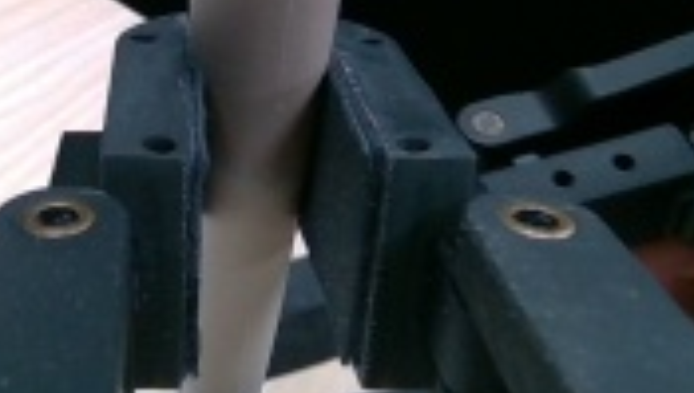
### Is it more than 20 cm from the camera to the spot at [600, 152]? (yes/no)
No.

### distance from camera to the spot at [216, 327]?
12.4 cm.

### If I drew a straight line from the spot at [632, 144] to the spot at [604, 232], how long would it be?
8.5 cm.

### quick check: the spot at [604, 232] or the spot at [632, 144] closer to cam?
The spot at [604, 232].

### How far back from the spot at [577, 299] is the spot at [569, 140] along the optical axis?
9.9 cm.

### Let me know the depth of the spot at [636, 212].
16.1 cm.

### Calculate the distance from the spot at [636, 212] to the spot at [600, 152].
1.2 cm.

